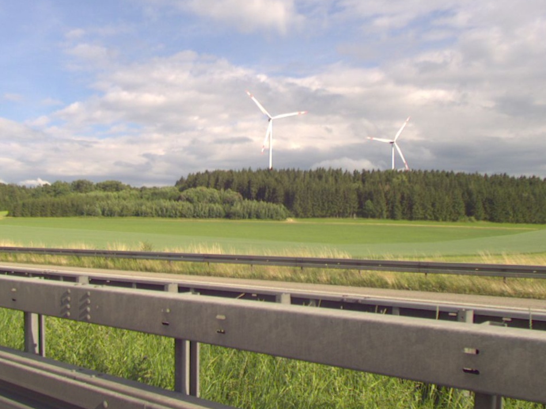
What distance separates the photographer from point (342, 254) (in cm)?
1861

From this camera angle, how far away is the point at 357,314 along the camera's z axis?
1097 cm

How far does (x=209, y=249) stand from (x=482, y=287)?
1030 centimetres

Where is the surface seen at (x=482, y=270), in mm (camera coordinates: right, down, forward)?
(5288, 1635, 15307)

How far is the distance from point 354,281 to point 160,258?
840cm

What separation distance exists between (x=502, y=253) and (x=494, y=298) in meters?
1.99

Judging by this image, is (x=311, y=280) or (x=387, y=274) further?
(x=311, y=280)

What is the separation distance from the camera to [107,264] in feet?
77.4

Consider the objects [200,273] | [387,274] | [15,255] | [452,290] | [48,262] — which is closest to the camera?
[452,290]

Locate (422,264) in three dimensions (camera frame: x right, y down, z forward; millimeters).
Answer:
(4026, 1600, 16219)

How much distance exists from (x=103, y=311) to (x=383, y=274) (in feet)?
27.7

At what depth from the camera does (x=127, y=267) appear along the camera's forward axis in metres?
22.9

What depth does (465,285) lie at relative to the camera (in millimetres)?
15363

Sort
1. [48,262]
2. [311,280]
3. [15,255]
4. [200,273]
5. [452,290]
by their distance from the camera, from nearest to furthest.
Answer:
[452,290] < [311,280] < [200,273] < [48,262] < [15,255]

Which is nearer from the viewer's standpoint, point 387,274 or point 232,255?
point 387,274

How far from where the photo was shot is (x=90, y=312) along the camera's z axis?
11.4 m

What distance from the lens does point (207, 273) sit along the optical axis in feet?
66.6

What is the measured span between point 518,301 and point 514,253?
6.78ft

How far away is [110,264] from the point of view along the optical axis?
23.5 meters

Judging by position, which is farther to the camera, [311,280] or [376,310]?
[311,280]

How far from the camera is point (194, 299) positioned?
43.8ft

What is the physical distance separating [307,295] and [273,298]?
40.0 inches

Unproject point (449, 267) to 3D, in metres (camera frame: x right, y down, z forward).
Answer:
(4.62, 1.62, 15.80)
